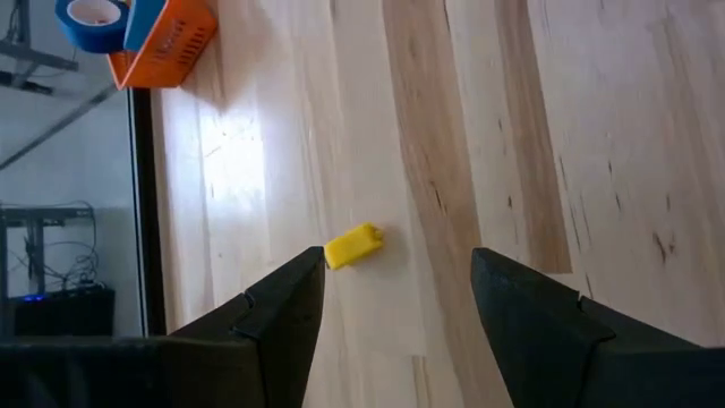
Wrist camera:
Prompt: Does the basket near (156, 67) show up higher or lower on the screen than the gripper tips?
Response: higher

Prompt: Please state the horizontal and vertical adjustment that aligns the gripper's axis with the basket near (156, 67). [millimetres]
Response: left by 213 mm / up by 62 mm

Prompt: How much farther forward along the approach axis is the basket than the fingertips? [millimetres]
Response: roughly 280 mm

